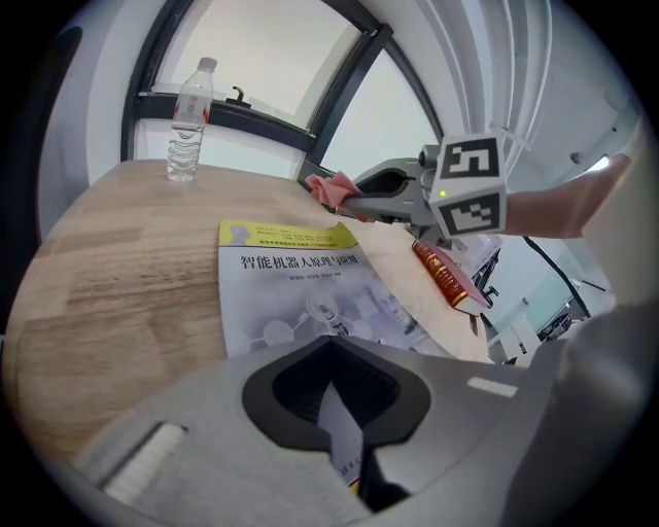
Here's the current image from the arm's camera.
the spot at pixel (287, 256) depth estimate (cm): 16.4
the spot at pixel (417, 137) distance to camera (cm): 114.8
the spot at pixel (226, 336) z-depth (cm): 8.1
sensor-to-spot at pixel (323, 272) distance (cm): 17.2
